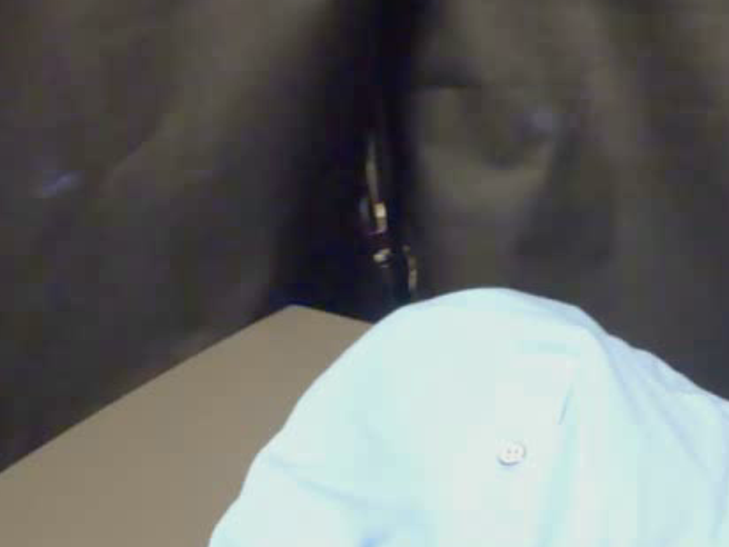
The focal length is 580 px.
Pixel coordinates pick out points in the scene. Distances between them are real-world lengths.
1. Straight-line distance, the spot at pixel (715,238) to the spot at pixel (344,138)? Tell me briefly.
Straight line: 11.0 in.
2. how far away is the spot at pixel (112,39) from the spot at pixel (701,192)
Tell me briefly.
Approximately 15.8 in.
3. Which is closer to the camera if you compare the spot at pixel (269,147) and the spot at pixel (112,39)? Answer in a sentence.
The spot at pixel (112,39) sits closer.
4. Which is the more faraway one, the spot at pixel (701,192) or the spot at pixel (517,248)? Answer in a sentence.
The spot at pixel (517,248) is farther.
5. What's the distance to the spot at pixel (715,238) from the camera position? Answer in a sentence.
It's 14.5 in away.
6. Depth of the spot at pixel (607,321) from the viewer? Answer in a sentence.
It's about 18.0 in away.
